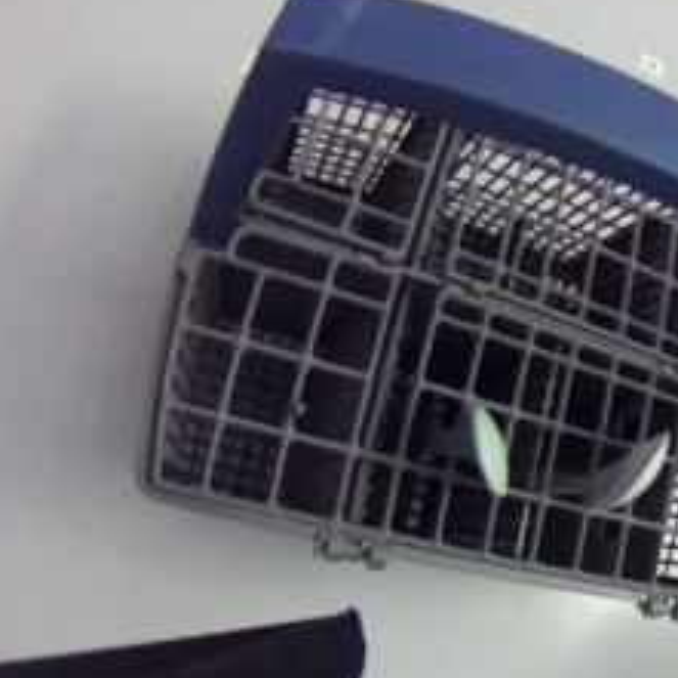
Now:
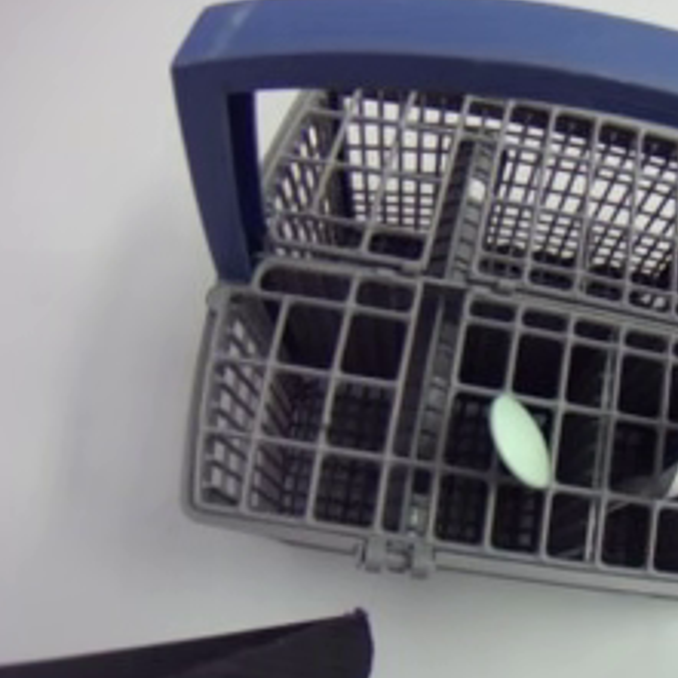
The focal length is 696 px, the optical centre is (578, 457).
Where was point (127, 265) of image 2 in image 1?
[40, 173]
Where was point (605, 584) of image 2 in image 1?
[539, 582]
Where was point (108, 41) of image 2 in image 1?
out of view
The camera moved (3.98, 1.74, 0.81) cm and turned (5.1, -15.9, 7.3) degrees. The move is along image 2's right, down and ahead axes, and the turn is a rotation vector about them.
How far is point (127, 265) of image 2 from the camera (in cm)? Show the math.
Same point in image 1: (40, 173)
Lens distortion: too large to triangulate
Depth by eye ≈ 27.5 cm
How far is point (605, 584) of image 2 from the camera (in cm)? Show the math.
Same point in image 1: (539, 582)
Lens distortion: small
Without the rotation = (539, 582) rotated by (-5.1, 15.9, -7.3) degrees = (757, 643)
Shift in x = 757 − 605 = 152 px
Pixels from centre = 757 − 578 = 179 px
Depth = (focal length × move right − pixels from centre × move ahead) / shift = (696 × 3.98 − 179 × 0.81) / 152 = (2770.08 − 144.99) / 152 = 2625.09 / 152 = 17.3 cm
